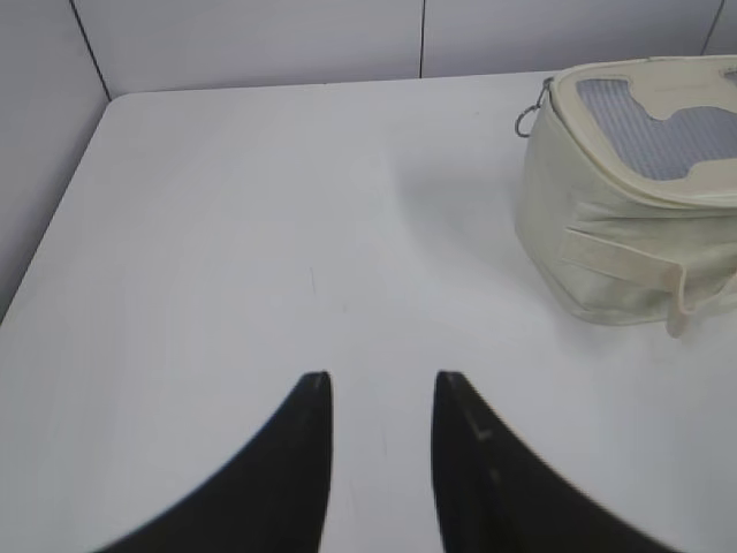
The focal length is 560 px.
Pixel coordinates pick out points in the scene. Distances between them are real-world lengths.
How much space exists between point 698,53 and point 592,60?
0.15 m

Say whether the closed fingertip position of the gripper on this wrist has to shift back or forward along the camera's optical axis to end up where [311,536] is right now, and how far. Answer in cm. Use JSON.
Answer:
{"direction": "back", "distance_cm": 2.5}

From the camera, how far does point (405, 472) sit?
1.237 ft

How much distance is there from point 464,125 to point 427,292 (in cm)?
24.4

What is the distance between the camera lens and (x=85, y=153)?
0.62 m

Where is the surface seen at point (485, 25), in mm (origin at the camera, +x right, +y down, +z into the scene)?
(146, -289, 712)

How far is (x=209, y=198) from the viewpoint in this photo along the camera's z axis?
56.4 cm

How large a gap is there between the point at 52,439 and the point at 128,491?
0.07 meters

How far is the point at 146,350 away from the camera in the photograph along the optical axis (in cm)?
44.6

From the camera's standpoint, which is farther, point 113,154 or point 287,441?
point 113,154

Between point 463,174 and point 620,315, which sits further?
point 463,174

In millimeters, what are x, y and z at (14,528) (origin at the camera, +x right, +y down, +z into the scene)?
(-224, 171, 360)

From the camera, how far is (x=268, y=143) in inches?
24.49

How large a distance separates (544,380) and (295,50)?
497mm

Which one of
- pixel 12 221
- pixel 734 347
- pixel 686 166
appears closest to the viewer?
pixel 686 166

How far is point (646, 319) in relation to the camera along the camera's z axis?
448 mm

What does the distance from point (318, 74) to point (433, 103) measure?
162mm

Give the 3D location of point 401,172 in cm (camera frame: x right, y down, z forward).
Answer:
(3.4, -8.8, 58.4)

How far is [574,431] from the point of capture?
0.39m

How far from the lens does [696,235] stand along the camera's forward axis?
0.38 meters

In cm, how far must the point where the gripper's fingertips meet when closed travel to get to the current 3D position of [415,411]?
29.7

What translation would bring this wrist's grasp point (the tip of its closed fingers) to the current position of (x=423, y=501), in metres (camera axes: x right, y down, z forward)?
(0.032, 0.121, 0.245)

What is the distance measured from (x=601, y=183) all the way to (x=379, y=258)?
20.5 centimetres

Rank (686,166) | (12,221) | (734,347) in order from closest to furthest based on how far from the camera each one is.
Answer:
(686,166), (734,347), (12,221)

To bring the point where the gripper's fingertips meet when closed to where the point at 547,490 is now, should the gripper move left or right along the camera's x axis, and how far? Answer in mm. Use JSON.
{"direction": "right", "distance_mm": 21}

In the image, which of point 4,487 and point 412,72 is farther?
point 412,72

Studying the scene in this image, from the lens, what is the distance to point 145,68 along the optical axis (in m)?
0.69
